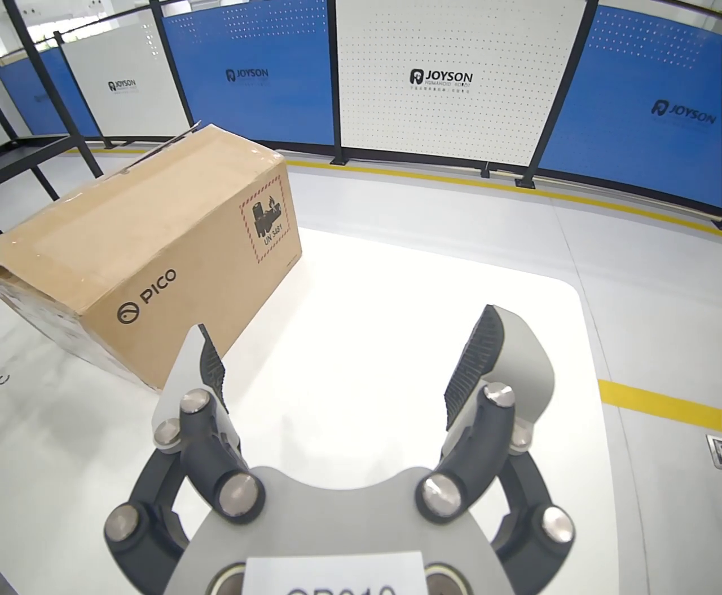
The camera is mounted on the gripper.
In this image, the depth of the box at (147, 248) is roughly 22.4 centimeters.
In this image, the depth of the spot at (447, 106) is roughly 183.1 centimeters.
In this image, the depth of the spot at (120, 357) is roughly 22.5 centimeters.
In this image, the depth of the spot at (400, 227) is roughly 157.9 centimeters.
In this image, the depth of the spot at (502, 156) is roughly 192.5 centimeters.
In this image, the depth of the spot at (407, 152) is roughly 215.4 centimeters.
